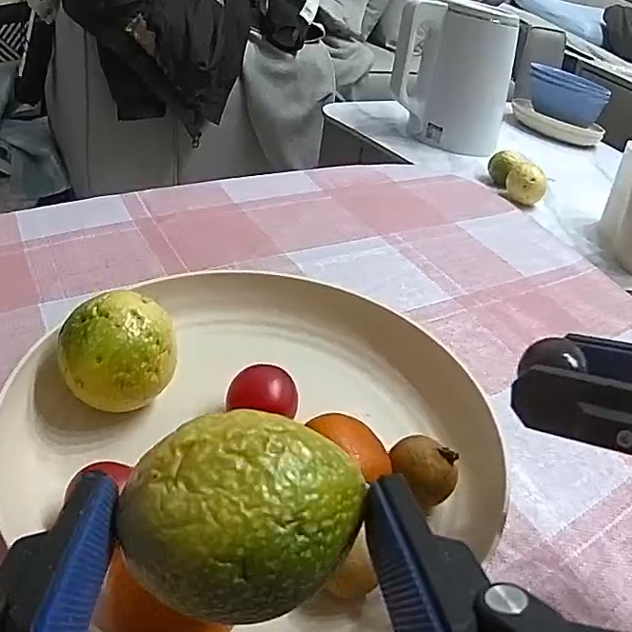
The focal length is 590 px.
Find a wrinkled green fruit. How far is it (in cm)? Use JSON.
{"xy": [248, 536], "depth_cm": 10.0}
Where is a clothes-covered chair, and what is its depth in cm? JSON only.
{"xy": [163, 50], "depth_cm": 90.2}
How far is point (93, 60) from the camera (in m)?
0.951
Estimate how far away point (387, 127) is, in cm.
84.3
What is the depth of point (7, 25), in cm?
141.2
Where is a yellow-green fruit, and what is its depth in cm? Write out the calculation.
Pixel: (117, 352)
Endpoints: (116, 290), (116, 414)
Size in the image = 414 - 290 = 124 px
Actual size ≈ 4.9 cm
Depth = focal length * actual size / size in the image = 590 * 4.9 / 124 = 23.3 cm
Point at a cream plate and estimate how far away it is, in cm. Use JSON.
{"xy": [353, 345], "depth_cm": 28.0}
